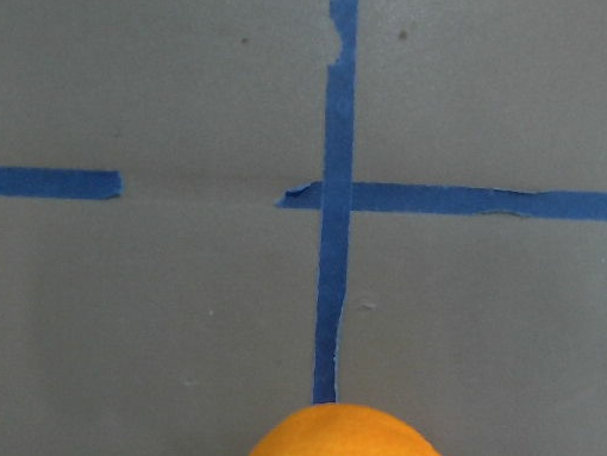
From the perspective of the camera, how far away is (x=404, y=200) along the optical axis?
18.7 cm

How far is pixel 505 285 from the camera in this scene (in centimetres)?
18.6

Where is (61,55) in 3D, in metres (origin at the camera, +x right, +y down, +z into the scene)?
(-0.081, -0.058, 0.188)

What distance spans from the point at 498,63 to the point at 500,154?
0.105 feet

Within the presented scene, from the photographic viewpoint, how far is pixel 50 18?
189 mm

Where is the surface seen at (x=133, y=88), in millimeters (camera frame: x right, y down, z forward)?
(-57, -47, 188)

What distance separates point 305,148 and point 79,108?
0.08 meters

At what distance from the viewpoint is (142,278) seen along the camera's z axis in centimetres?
18.6

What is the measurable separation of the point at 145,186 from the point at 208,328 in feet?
0.17

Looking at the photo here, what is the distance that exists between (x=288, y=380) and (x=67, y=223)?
90 mm

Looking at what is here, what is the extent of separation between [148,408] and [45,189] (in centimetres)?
8.0

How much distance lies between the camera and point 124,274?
186 millimetres

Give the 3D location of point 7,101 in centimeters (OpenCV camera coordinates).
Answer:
(-9.8, -4.2, 18.8)

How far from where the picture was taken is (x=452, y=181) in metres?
0.19

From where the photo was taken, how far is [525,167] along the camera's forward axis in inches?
7.39

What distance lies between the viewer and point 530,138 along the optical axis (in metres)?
0.19

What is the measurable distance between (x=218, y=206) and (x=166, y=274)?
28mm

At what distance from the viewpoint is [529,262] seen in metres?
0.19
